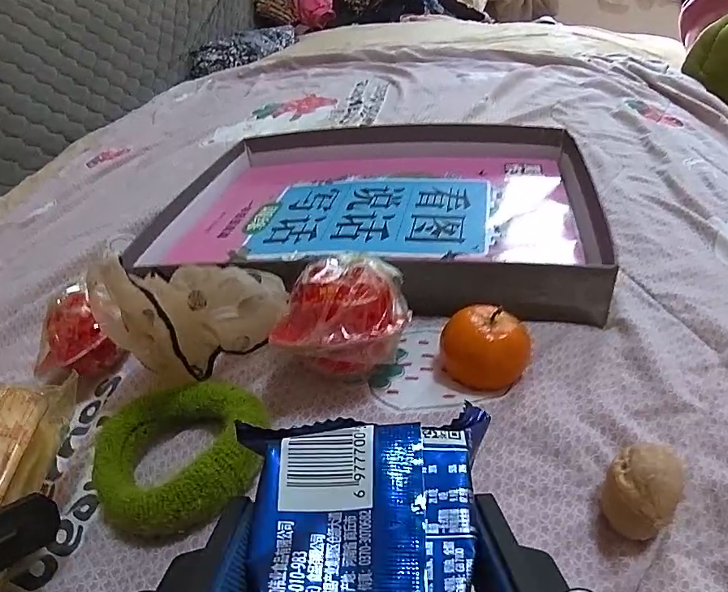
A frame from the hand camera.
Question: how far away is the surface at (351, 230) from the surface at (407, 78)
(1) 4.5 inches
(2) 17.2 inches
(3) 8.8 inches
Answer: 2

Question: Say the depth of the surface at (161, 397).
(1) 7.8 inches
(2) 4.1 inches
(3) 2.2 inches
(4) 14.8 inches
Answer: 1

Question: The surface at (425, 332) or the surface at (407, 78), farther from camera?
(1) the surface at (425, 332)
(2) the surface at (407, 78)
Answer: 2

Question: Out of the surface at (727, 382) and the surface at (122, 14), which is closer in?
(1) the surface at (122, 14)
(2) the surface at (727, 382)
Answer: 2

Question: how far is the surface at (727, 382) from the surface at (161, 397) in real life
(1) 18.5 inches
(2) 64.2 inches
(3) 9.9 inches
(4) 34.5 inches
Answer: 3

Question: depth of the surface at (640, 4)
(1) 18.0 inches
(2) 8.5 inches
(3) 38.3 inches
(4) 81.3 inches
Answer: 4

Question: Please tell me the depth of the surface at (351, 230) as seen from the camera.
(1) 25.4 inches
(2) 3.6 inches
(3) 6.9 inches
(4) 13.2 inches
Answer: 4

